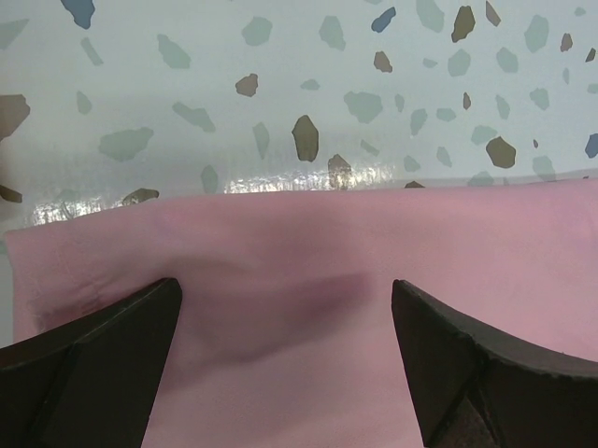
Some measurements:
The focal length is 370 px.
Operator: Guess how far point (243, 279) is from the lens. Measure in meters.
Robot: 0.158
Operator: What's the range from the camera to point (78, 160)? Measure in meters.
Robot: 0.139
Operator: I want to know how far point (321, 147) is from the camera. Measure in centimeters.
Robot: 16.8
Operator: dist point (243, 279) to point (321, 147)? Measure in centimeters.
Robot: 7.0
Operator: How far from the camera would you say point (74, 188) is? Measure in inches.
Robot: 5.5
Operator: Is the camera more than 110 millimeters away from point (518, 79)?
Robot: yes
